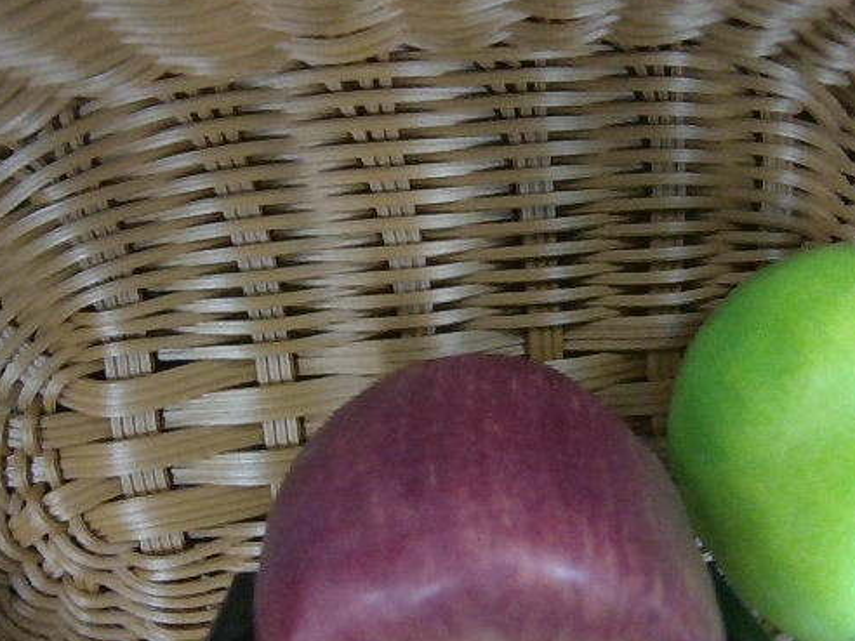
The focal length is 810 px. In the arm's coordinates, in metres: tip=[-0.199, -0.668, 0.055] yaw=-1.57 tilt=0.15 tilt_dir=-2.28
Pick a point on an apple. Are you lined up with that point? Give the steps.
Apple: at (483, 560)
Going straight down, the gripper lands at: (439, 502)
Error right in the picture ≈ -0.006 m (as if seen from straight overhead; perspective puts the point's pixel right of the landing spot)
Error up in the picture ≈ 0.032 m (as if seen from straight overhead; perspective puts the point's pixel below the landing spot)
Picture right, in the arm's axes = (cos(yaw), sin(yaw)) = (cos(-1.57), sin(-1.57)) = (0.001, -1.000)
Picture up, in the arm's axes = (-sin(yaw), cos(yaw)) = (1.000, 0.001)
Move = error right × picture right + error up × picture up = -0.006 × (0.001, -1.000) + 0.032 × (1.000, 0.001) = (0.032, 0.006) m
Goal = tip + move = (-0.199, -0.668) + (0.032, 0.006) = (-0.167, -0.662) m
Length of the move = √(0.032² + 0.006²) = 0.033 m
Lined up (within 0.02 m)? 0.033 ≥ 0.02, so no
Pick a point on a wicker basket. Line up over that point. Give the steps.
Wicker basket: at (209, 160)
Going straight down, the gripper lands at: (439, 502)
Error right in the picture ≈ -0.050 m
Error up in the picture ≈ 0.086 m
Picture right, in the arm's axes = (cos(yaw), sin(yaw)) = (cos(-1.57), sin(-1.57)) = (0.001, -1.000)
Picture up, in the arm's axes = (-sin(yaw), cos(yaw)) = (1.000, 0.001)
Move = error right × picture right + error up × picture up = -0.050 × (0.001, -1.000) + 0.086 × (1.000, 0.001) = (0.086, 0.050) m
Goal = tip + move = (-0.199, -0.668) + (0.086, 0.050) = (-0.113, -0.618) m
Length of the move = √(0.086² + 0.050²) = 0.099 m
Lined up to begin with (within 0.02 m)? 0.099 ≥ 0.02, so no
